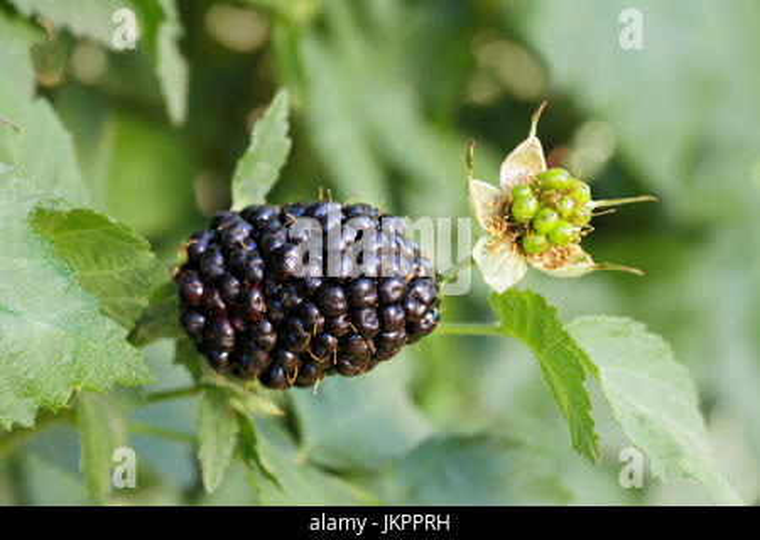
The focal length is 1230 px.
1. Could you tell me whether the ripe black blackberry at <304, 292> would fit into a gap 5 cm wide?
Yes
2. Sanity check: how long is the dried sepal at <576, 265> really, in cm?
1.2 cm
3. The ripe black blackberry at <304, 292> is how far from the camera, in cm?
12.7 cm
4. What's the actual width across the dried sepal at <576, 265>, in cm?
0.3 cm
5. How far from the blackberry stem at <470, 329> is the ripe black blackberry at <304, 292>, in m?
0.019 m
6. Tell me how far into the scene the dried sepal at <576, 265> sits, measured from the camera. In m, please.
0.129 m
